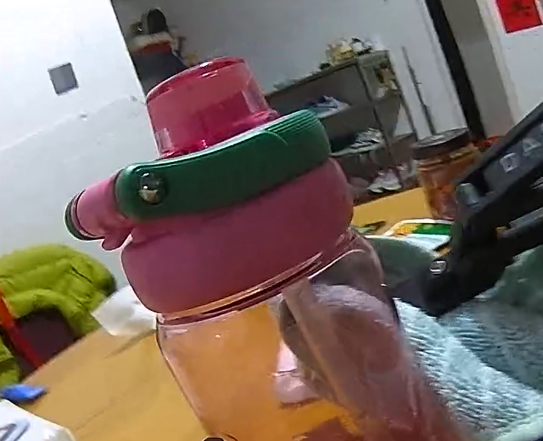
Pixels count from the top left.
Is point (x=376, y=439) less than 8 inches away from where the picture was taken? yes
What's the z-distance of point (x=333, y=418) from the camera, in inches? It's about 5.4 inches away.
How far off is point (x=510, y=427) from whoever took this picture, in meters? Around 0.136 meters.
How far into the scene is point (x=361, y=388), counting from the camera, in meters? Maybe 0.136 meters.
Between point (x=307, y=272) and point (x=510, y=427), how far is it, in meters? approx 0.071 meters
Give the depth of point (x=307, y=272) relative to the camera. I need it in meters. I'd estimate 0.134 meters.
